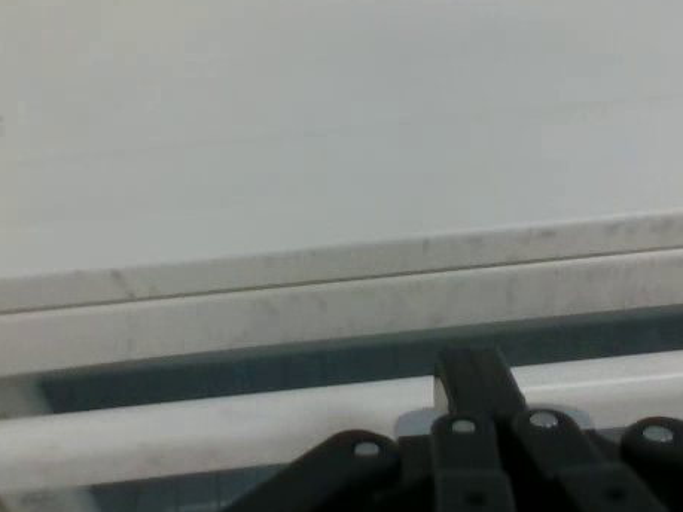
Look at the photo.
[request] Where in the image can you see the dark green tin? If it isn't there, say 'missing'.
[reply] missing
